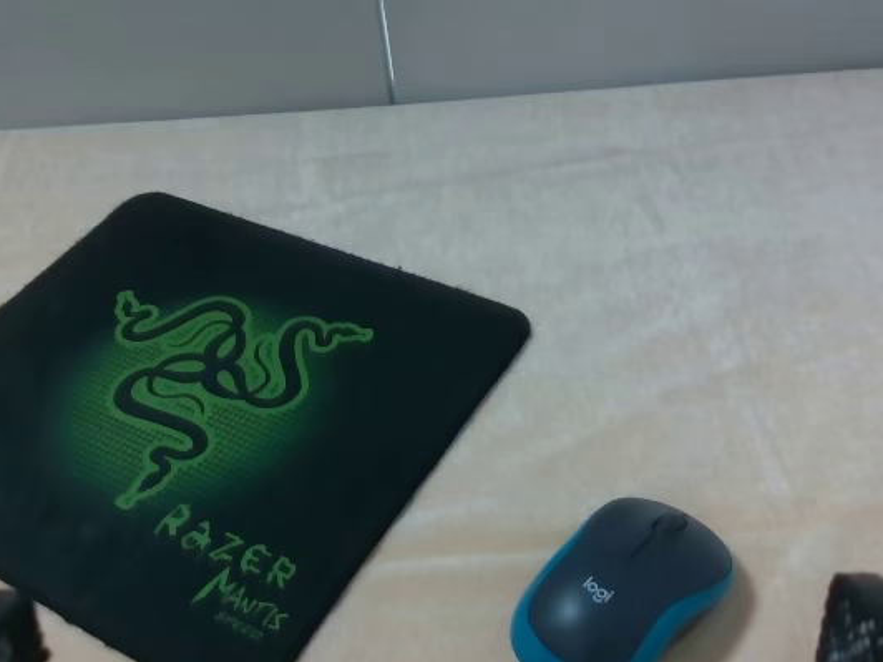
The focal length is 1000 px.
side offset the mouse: 9.1 cm right
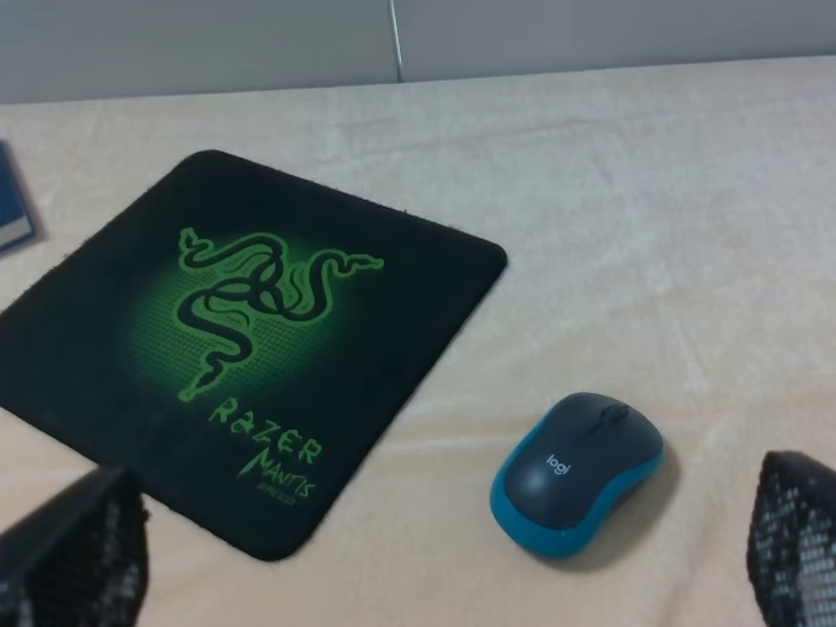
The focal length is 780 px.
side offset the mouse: 8.1 cm right
